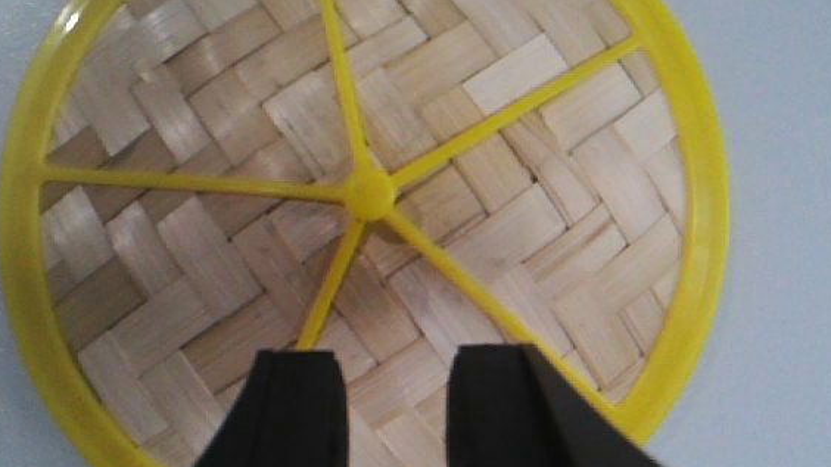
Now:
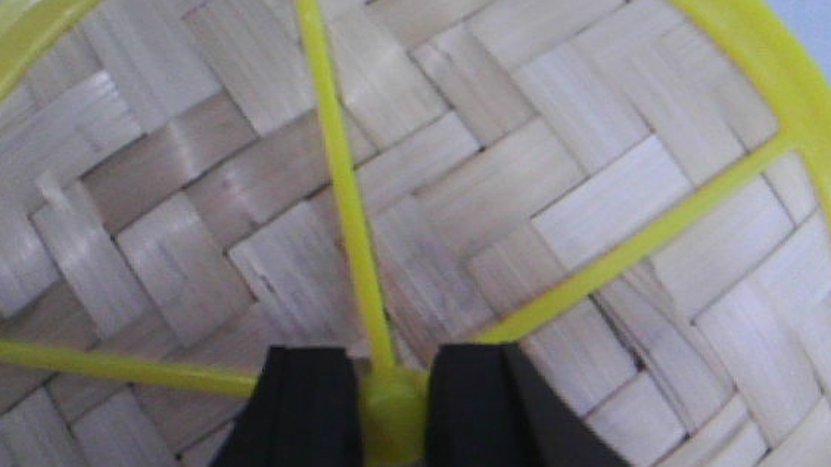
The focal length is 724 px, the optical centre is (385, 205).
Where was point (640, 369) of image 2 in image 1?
[534, 181]
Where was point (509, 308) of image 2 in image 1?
[446, 139]
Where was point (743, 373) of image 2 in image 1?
[606, 190]
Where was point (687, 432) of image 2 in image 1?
[567, 225]
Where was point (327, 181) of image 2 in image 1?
[328, 59]
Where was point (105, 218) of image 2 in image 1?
[181, 87]
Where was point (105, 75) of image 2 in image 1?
out of view
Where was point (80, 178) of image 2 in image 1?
[164, 63]
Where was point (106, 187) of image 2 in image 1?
[182, 67]
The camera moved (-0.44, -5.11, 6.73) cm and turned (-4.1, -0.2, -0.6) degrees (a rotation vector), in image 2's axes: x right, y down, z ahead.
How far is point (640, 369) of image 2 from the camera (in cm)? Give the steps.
Same point in image 1: (534, 181)
Lens distortion: small
Without the rotation = (534, 181) rotated by (4.1, 0.2, 0.6) degrees = (538, 130)
Shift in y = 130 - 369 = -239 px
Pixels from centre = 130 - 205 = -75 px
Depth = (focal length × move down - pixels from centre × move ahead) / shift = (724 × (-5.11) - (-75) × 6.73) / (-239) = (-3699.64 - (-504.75)) / (-239) = -3194.89 / (-239) = 13.4 cm
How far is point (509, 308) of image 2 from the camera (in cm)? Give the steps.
Same point in image 1: (446, 139)
Lens distortion: small
Without the rotation = (446, 139) rotated by (4.1, 0.2, 0.6) degrees = (450, 87)
Shift in y = 87 - 308 = -221 px
Pixels from centre = 87 - 205 = -118 px
Depth = (focal length × move down - pixels from centre × move ahead) / shift = (724 × (-5.11) - (-118) × 6.73) / (-221) = (-3699.64 - (-794.14)) / (-221) = -2905.5 / (-221) = 13.1 cm
